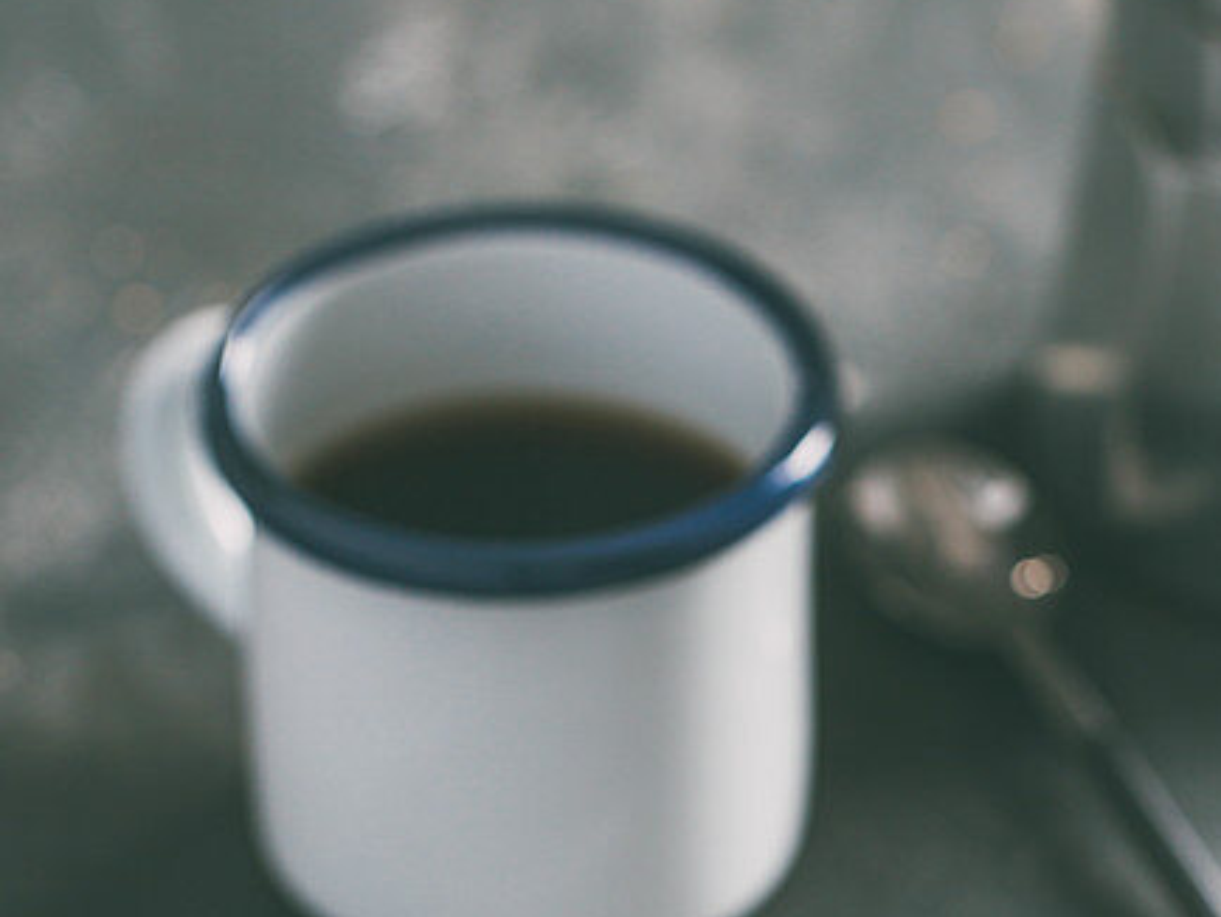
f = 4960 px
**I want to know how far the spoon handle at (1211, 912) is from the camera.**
The depth is 60.8 cm.

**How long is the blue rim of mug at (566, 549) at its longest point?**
Approximately 7.1 cm.

